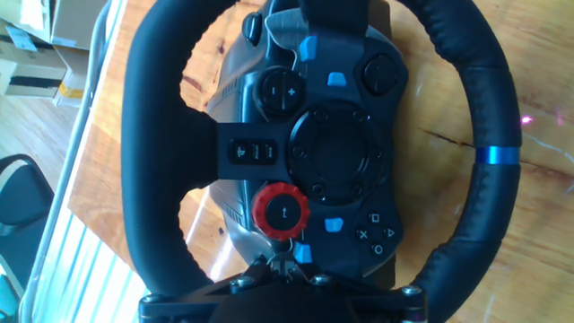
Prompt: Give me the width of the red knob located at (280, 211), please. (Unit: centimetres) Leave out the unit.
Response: 3.7

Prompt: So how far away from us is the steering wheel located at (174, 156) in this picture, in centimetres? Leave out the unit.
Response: 22.2

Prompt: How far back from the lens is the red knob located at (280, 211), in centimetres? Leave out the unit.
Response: 25.3

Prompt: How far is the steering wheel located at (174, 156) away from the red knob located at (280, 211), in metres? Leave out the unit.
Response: 0.074

